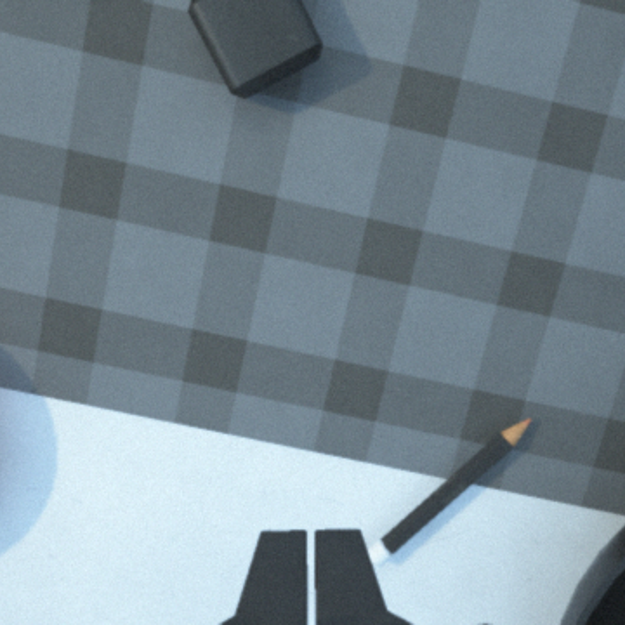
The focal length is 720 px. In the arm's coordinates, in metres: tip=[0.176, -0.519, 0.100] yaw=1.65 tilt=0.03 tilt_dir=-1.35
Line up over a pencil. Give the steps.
Pencil: pixel (445, 493)
Where the gripper would land: (321, 341)
Error right in the picture: about 0.050 m
Error up in the picture: about -0.061 m
Picture right, in the arm's axes = (cos(yaw), sin(yaw)) = (cos(1.65), sin(1.65)) = (-0.079, 0.997)
Picture up, in the arm's axes = (-sin(yaw), cos(yaw)) = (-0.997, -0.079)
Move = error right * picture right + error up * picture up = 0.050 * (-0.079, 0.997) + (-0.061) * (-0.997, -0.079) = (0.057, 0.055) m
Target = tip + move = (0.176, -0.519) + (0.057, 0.055) = (0.233, -0.464) m
Distance to move = sqrt(0.057^2 + 0.055^2) = 0.079 m
Lined up before the move (within 0.02 m)? 0.079 >= 0.02, so no
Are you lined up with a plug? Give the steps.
Plug: pixel (256, 40)
Where the gripper would land: (321, 341)
Error right in the picture: about -0.021 m
Error up in the picture: about 0.110 m
Picture right, in the arm's axes = (cos(yaw), sin(yaw)) = (cos(1.65), sin(1.65)) = (-0.079, 0.997)
Picture up, in the arm's axes = (-sin(yaw), cos(yaw)) = (-0.997, -0.079)
Move = error right * picture right + error up * picture up = -0.021 * (-0.079, 0.997) + 0.110 * (-0.997, -0.079) = (-0.108, -0.030) m
Target = tip + move = (0.176, -0.519) + (-0.108, -0.030) = (0.068, -0.549) m
Distance to move = sqrt((-0.108)^2 + (-0.030)^2) = 0.112 m
Lined up (within 0.02 m)? 0.112 >= 0.02, so no
